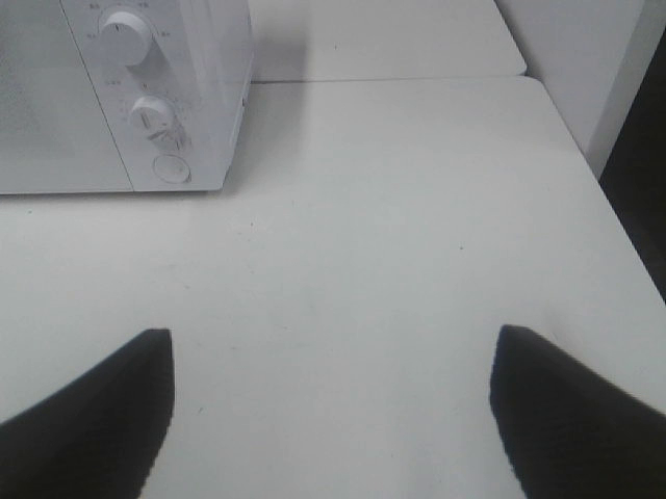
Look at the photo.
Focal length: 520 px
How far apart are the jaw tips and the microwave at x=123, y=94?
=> about 16.4 in
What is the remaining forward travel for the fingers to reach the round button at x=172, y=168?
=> about 16.1 in
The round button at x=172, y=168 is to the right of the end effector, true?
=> no
